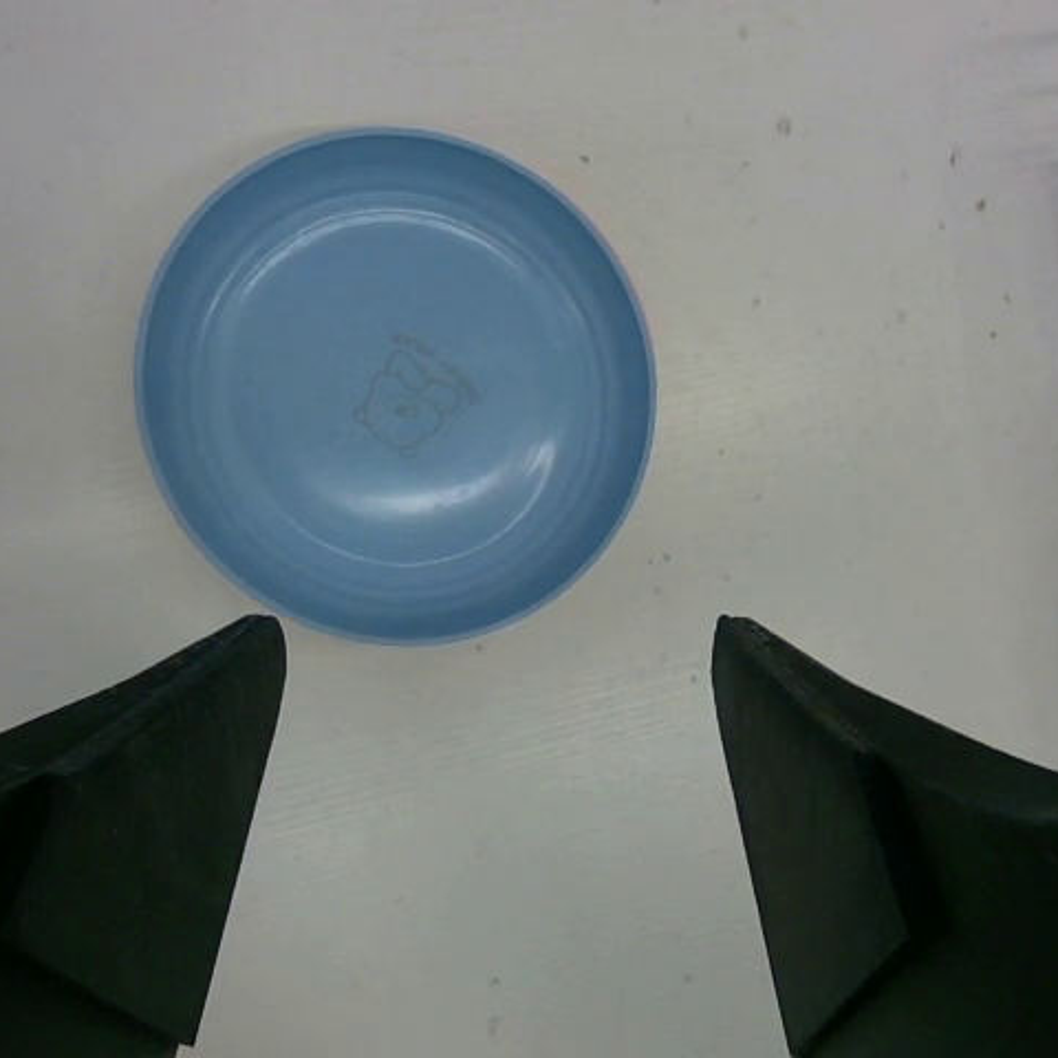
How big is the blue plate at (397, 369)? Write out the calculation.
Real span ≈ 19.5 cm
Opposite edges: (137, 386), (653, 386)
Span in pixels = 653 - 137 = 516 px
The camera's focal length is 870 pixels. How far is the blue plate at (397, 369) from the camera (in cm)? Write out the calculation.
Distance = focal length × real span / span in pixels = 870 × 19.5 / 516 = 32.9 cm
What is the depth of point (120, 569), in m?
0.350
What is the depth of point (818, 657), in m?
0.407
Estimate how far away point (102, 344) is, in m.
0.345
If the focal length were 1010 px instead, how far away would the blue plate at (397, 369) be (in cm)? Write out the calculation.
Distance = focal length × real span / span in pixels = 1010 × 19.5 / 516 = 38.2 cm
